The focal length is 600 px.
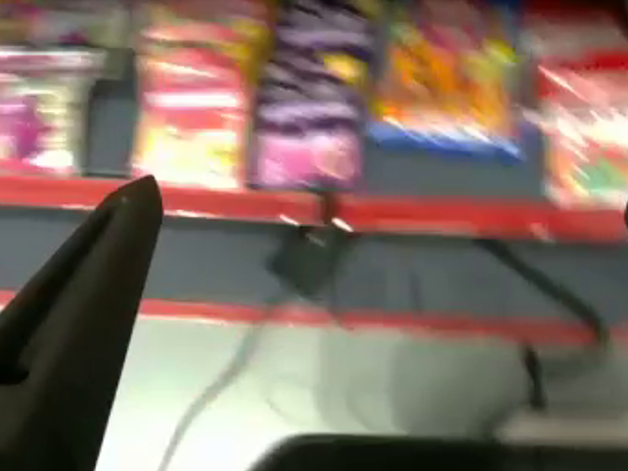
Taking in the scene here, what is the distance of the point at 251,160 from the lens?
66.0 centimetres

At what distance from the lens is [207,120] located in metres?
0.667

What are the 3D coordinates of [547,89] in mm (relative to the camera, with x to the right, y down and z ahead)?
(252, -158, 636)

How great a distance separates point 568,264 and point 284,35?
0.614 metres

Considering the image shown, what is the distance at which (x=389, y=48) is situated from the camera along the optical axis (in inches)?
25.91

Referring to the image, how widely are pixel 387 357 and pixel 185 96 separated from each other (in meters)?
0.620

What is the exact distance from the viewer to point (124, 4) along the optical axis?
0.746 meters

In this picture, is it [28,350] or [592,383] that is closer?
[28,350]

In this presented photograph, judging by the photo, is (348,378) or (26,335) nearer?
(26,335)

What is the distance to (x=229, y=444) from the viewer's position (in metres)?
1.073

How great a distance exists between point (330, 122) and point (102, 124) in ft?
0.886

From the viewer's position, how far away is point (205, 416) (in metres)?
1.083

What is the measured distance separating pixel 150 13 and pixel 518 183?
1.558 ft

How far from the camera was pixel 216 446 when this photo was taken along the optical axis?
1.073m

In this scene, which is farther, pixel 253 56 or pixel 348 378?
pixel 348 378

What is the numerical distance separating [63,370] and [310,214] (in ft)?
1.921

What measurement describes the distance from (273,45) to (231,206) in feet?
0.636

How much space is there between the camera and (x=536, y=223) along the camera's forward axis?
0.653 meters

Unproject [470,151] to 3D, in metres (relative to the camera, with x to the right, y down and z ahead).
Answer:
(0.167, -0.089, 0.637)

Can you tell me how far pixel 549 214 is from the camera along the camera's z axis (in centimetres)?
64.3

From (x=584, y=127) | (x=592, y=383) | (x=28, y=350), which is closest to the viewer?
(x=28, y=350)

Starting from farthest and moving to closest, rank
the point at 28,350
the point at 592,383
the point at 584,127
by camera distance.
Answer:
the point at 592,383, the point at 584,127, the point at 28,350

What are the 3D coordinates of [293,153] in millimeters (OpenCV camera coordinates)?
(-21, -87, 651)
